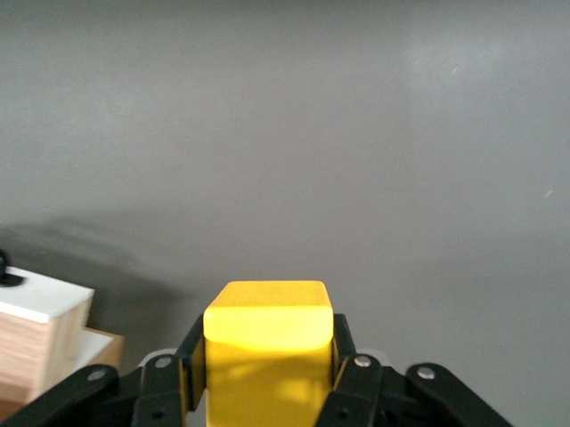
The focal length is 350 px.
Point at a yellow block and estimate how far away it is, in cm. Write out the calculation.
Location: (268, 329)
Opposite edges: (206, 354), (330, 354)
Size in pixels = 330 - 206 = 124 px
True size ~ 4.9 cm
Distance from the camera = focal length * true size / size in pixels = 350 * 4.9 / 124 = 13.8 cm
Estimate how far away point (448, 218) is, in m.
0.523
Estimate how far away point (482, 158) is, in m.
0.508
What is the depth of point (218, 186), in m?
0.520
